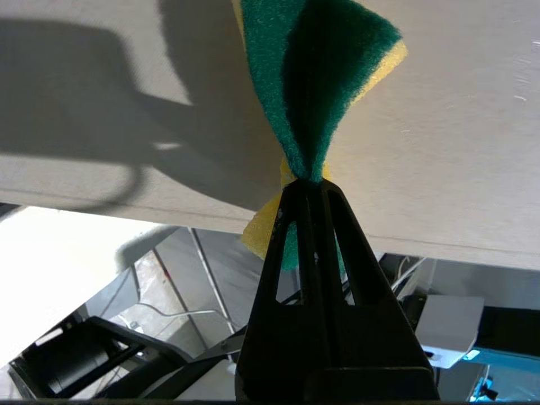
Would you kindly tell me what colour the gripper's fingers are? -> The gripper's fingers are black.
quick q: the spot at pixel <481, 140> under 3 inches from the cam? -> no
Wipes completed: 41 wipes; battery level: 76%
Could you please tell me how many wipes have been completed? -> 41 wipes
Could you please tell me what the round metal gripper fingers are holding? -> The fingers are black and tapered, holding a sponge.
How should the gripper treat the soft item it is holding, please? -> Please keep a gentle but steady grip, as the sponge is soft and squashes easily.
